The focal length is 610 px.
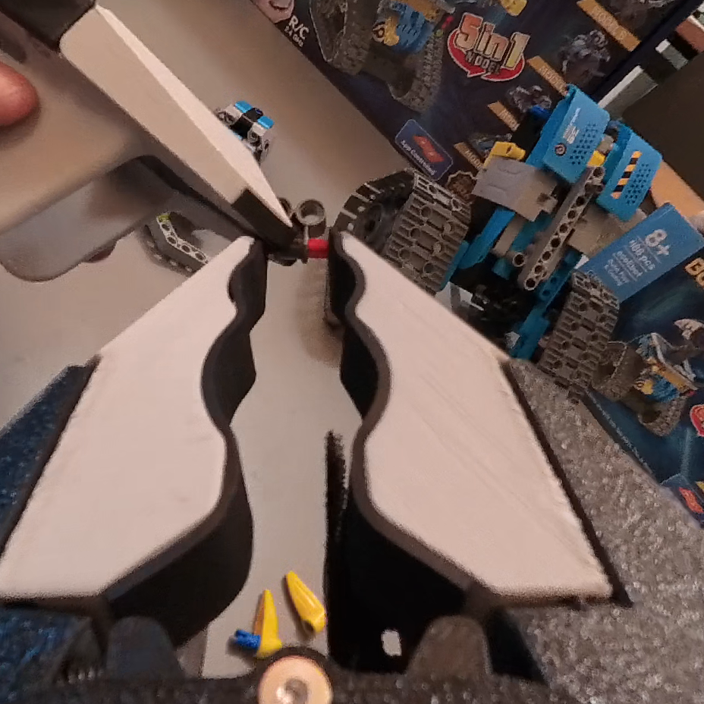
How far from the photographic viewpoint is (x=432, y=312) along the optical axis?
0.107 m

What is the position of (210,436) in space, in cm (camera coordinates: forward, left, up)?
(8.2, 1.9, -1.1)

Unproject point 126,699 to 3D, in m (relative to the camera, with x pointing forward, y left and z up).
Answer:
(0.052, 0.019, -0.029)

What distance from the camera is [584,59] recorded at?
0.421 meters

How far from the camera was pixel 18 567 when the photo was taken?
6.5cm

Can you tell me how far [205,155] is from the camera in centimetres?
13.0

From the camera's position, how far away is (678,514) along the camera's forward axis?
76 millimetres

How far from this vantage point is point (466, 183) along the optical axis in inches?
20.06

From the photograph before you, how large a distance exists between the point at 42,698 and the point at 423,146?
51.3 centimetres

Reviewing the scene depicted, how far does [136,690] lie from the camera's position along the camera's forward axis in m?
0.053

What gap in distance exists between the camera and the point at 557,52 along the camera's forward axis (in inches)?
16.88

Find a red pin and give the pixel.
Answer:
(315, 246)
